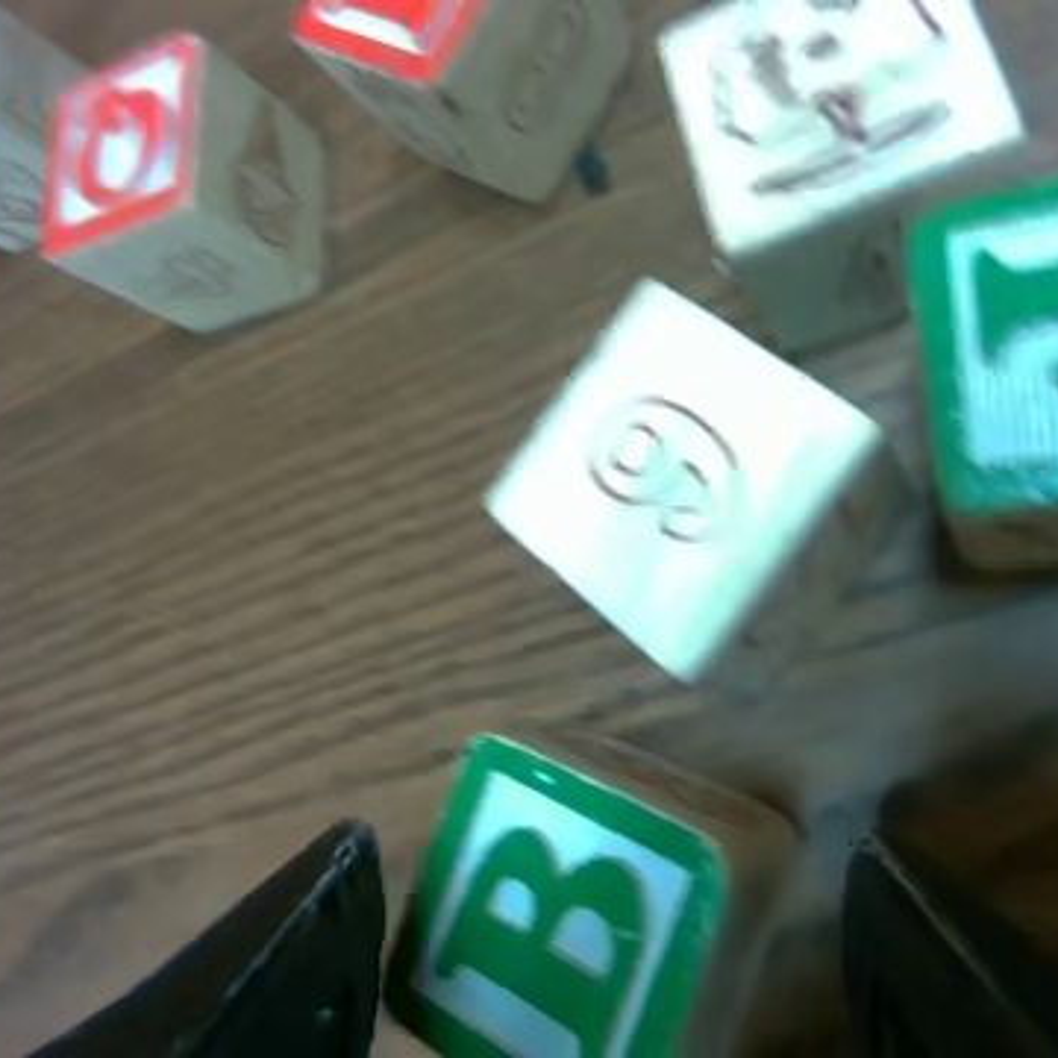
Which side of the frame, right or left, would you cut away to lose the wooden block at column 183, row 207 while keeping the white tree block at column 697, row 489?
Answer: Left
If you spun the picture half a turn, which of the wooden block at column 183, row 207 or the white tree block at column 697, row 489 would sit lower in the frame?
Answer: The wooden block
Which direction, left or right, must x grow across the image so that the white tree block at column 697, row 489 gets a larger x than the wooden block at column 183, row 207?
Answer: Right
